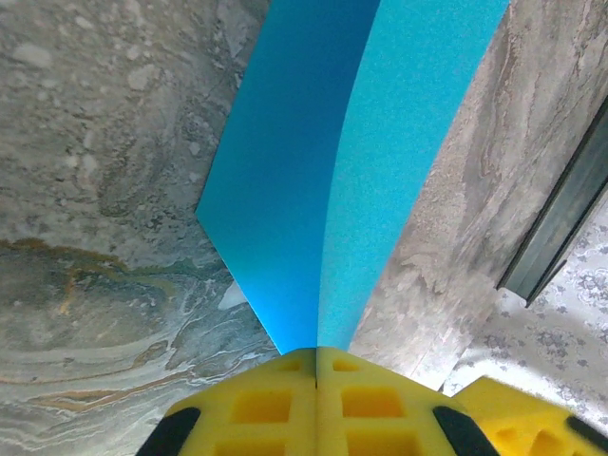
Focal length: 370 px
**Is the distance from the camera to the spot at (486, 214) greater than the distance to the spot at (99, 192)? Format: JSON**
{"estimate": true}

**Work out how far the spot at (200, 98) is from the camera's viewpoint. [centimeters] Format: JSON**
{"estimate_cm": 7.6}

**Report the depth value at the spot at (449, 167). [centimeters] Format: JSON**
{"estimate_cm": 18.3}

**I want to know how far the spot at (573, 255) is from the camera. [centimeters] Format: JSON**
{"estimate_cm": 60.3}

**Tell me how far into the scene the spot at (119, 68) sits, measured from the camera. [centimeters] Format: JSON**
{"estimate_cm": 6.3}

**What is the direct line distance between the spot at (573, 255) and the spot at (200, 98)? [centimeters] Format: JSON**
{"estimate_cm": 69.9}

